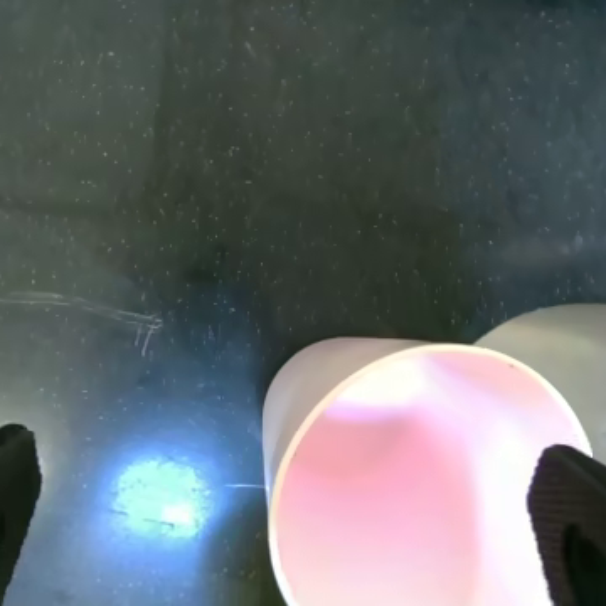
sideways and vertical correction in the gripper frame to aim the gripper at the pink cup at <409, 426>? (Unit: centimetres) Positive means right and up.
+4.9, -5.4

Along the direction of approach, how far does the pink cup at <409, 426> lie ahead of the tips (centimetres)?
9.0

